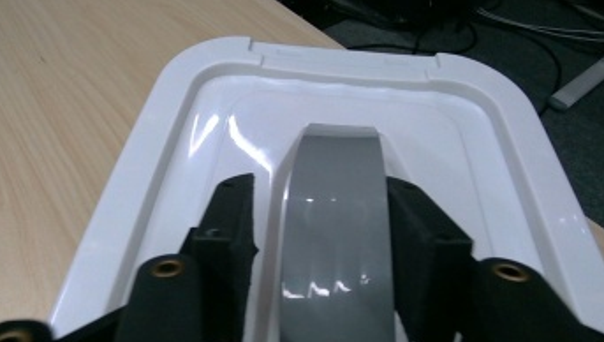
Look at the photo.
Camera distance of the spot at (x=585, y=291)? approx. 106 mm
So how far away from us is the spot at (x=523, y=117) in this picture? approx. 175 mm
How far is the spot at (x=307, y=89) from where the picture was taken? approx. 181 mm
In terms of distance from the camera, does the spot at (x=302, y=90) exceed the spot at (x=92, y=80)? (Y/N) N
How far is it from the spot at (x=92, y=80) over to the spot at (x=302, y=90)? approx. 268 mm
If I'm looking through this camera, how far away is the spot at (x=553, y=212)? approx. 145 mm
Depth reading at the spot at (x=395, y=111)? approx. 181 mm
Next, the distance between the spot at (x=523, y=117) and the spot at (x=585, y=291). approx. 92 mm
